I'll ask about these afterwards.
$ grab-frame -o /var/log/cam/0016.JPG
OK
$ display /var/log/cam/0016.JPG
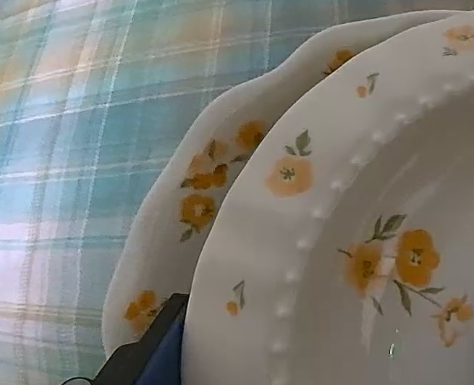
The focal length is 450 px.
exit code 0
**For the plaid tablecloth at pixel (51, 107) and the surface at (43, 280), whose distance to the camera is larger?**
plaid tablecloth at pixel (51, 107)

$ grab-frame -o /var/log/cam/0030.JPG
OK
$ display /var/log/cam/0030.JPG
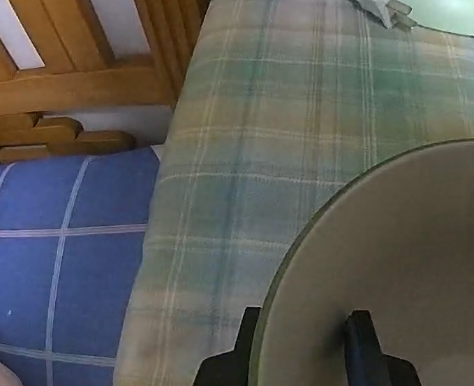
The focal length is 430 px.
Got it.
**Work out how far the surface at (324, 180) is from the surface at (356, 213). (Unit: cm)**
8.0

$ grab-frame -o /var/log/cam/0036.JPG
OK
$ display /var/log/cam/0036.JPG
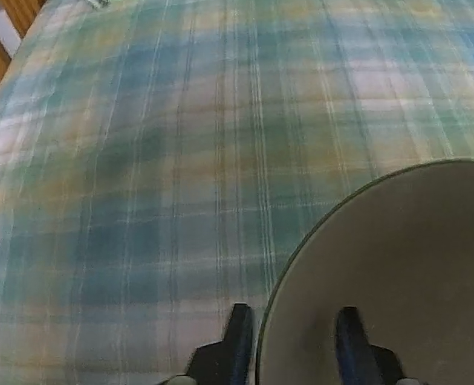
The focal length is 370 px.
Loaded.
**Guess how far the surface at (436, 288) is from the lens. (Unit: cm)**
11.3

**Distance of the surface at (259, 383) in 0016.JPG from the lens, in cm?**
9.1

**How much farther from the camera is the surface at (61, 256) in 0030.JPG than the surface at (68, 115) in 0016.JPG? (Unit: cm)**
31.6

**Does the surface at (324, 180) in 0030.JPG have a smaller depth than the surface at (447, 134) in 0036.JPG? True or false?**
true

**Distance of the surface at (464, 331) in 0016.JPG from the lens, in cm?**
10.5

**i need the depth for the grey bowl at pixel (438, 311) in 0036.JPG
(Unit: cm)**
11.2

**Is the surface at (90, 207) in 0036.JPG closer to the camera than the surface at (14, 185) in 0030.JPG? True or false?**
true

